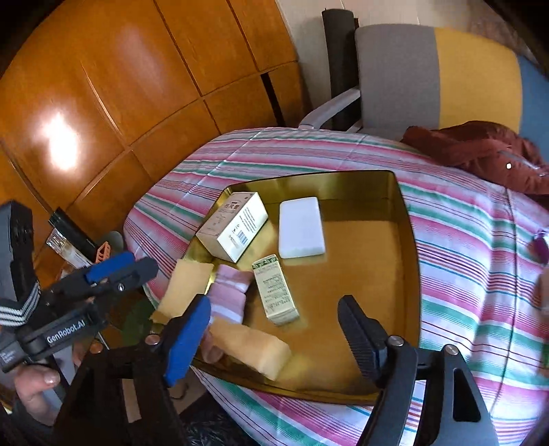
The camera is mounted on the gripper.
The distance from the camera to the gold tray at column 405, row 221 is 20.4 cm.
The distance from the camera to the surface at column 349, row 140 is 41.9 cm.
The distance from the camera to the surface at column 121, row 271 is 12.5 cm.
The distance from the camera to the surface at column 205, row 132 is 82.0 cm.
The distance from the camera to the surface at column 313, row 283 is 24.4 cm.
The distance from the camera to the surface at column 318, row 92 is 111.8 cm.
